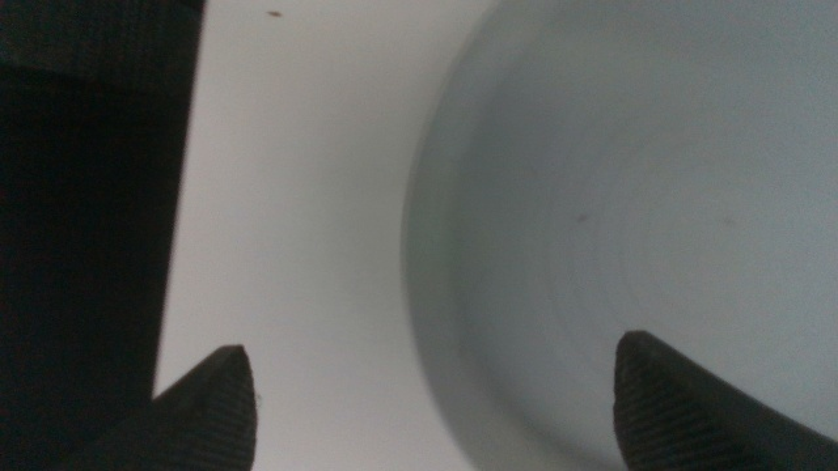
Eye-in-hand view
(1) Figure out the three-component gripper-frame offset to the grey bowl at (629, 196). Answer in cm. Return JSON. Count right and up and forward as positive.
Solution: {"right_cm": 5.8, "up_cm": 2.0, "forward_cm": 6.7}
